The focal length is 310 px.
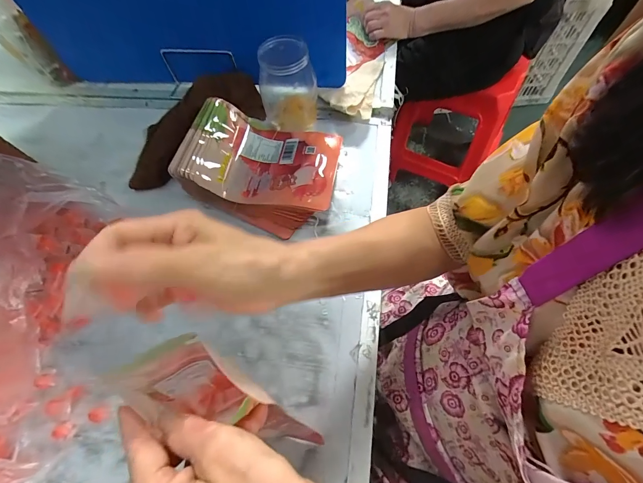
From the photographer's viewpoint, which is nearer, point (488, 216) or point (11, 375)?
point (488, 216)

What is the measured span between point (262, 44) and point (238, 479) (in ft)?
1.82

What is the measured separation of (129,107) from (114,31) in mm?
135

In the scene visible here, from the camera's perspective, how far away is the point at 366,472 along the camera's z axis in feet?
1.14

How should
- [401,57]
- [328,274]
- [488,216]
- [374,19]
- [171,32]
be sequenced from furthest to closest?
[401,57] > [374,19] > [171,32] > [488,216] > [328,274]

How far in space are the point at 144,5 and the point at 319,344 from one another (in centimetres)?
57.5

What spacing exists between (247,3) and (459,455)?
1.896 feet

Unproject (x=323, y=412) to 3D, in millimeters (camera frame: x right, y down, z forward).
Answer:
(3, 212, 382)

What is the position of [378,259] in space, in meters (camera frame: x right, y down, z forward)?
(0.050, 0.016, 0.274)

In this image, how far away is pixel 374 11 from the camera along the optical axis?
2.166ft

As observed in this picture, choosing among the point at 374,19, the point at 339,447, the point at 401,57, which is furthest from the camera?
the point at 401,57

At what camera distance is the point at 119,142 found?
2.048ft

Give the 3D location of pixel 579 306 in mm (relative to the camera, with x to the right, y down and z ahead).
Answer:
(174, 44, 208)

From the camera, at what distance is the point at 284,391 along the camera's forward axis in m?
0.39

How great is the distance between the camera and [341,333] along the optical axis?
0.42 meters

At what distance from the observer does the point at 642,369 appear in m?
0.17

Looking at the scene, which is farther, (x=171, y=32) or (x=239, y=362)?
(x=171, y=32)

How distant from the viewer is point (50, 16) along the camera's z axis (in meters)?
0.56

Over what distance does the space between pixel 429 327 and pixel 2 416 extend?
531 millimetres

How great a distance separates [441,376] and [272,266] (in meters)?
0.26

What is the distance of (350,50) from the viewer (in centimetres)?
65.0

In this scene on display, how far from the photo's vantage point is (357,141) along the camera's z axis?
57.8 cm
